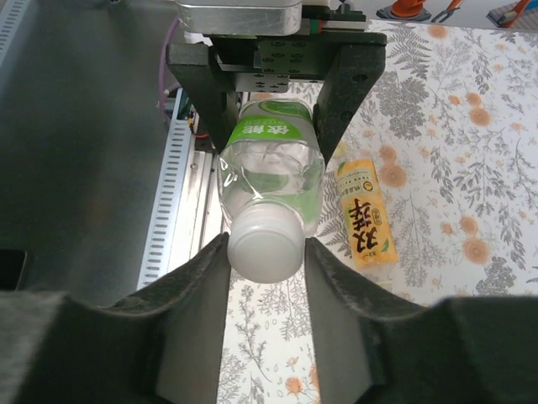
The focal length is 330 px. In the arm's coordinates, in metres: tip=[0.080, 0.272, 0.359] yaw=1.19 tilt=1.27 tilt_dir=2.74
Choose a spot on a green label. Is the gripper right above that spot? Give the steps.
Green label: pixel (256, 126)
Where the gripper would land: (266, 243)
Error right in the image ≈ -0.005 m
Error up in the image ≈ 0.072 m
Image right, in the arm's axes = (cos(yaw), sin(yaw)) = (cos(1.19), sin(1.19)) = (0.372, 0.928)
Image up, in the arm's axes = (-sin(yaw), cos(yaw)) = (-0.928, 0.372)
Move = error right × image right + error up × image up = -0.005 × (0.372, 0.928) + 0.072 × (-0.928, 0.372) = (-0.069, 0.022) m
Target = tip + move = (0.080, 0.272) + (-0.069, 0.022) = (0.011, 0.294) m
Distance to move = √((-0.069)² + 0.022²) = 0.072 m
Lined up (within 0.02 m)? 0.072 ≥ 0.02, so no
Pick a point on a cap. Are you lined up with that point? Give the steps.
Cap: pixel (266, 243)
Where the gripper would land: (266, 243)
Error right in the image ≈ 0.000 m
Error up in the image ≈ -0.004 m
Image right, in the arm's axes = (cos(yaw), sin(yaw)) = (cos(1.19), sin(1.19)) = (0.372, 0.928)
Image up, in the arm's axes = (-sin(yaw), cos(yaw)) = (-0.928, 0.372)
Move = error right × image right + error up × image up = 0.000 × (0.372, 0.928) + (-0.004) × (-0.928, 0.372) = (0.004, -0.001) m
Target = tip + move = (0.080, 0.272) + (0.004, -0.001) = (0.084, 0.271) m
Distance to move = √(0.004² + (-0.001)²) = 0.004 m
Lined up (within 0.02 m)? 0.004 < 0.02, so yes
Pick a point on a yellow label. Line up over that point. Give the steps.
Yellow label: pixel (365, 214)
Where the gripper would land: (266, 243)
Error right in the image ≈ 0.151 m
Error up in the image ≈ 0.124 m
Image right, in the arm's axes = (cos(yaw), sin(yaw)) = (cos(1.19), sin(1.19)) = (0.372, 0.928)
Image up, in the arm's axes = (-sin(yaw), cos(yaw)) = (-0.928, 0.372)
Move = error right × image right + error up × image up = 0.151 × (0.372, 0.928) + 0.124 × (-0.928, 0.372) = (-0.059, 0.186) m
Target = tip + move = (0.080, 0.272) + (-0.059, 0.186) = (0.021, 0.458) m
Distance to move = √((-0.059)² + 0.186²) = 0.195 m
Lined up before the move (within 0.02 m)? 0.195 ≥ 0.02, so no
